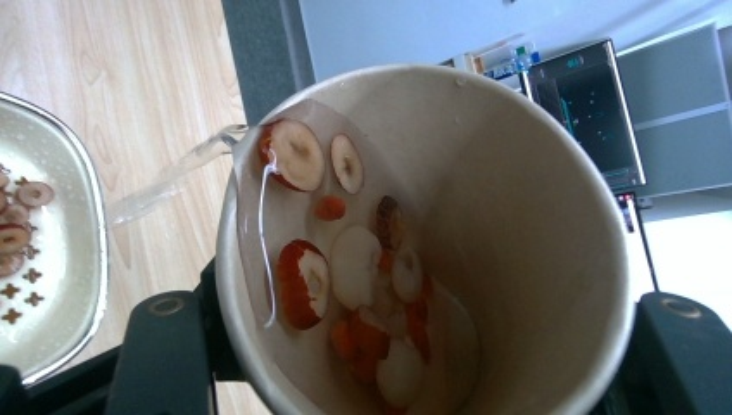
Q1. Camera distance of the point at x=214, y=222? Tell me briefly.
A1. Around 0.427 m.

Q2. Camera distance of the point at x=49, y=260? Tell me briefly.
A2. Around 0.204 m.

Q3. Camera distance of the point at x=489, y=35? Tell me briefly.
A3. Around 1.295 m.

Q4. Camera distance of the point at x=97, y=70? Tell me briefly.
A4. Around 0.347 m.

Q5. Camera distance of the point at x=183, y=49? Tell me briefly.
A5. Around 0.437 m.

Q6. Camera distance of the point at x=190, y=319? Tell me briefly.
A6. Around 0.066 m.

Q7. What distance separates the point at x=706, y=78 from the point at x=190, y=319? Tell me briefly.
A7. Looks like 2.144 m.

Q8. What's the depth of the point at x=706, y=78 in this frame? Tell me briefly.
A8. Maybe 1.543 m.

